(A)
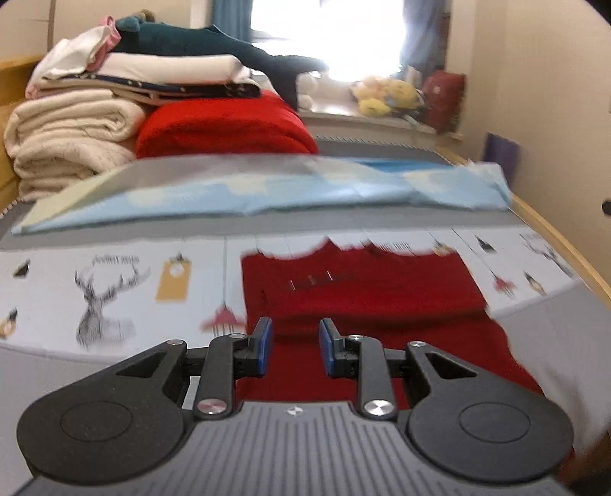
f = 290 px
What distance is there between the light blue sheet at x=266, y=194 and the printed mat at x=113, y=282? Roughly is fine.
46 centimetres.

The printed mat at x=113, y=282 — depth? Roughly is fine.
48 centimetres.

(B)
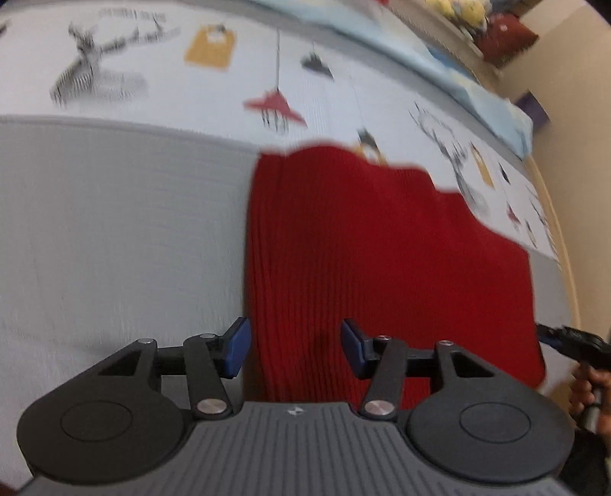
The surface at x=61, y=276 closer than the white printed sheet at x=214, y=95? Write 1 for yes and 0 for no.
1

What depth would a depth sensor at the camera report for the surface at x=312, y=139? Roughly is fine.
31 centimetres.

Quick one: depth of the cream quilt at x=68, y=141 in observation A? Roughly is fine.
62 centimetres.

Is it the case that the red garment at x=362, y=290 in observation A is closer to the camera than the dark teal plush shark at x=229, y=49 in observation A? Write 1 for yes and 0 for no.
1

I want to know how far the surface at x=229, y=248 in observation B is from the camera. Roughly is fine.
23 centimetres.

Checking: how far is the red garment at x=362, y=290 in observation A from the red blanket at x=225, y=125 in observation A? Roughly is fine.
58 centimetres.

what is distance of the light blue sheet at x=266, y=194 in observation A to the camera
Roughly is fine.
77 centimetres.

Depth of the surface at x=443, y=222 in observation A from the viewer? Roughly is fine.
76 centimetres.

